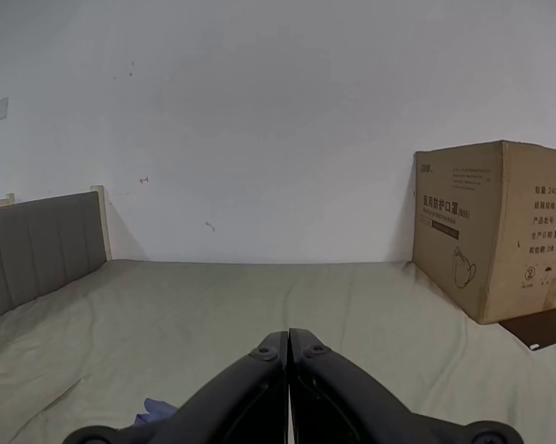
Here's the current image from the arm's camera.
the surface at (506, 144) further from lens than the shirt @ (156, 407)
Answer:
Yep
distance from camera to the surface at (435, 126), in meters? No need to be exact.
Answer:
Approximately 1.07m
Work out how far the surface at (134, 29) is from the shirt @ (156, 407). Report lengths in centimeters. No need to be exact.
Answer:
Approximately 158cm
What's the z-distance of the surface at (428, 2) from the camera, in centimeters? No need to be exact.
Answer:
Approximately 94cm
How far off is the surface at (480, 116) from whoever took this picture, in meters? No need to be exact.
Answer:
Approximately 1.03m
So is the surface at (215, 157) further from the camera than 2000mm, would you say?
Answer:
Nope
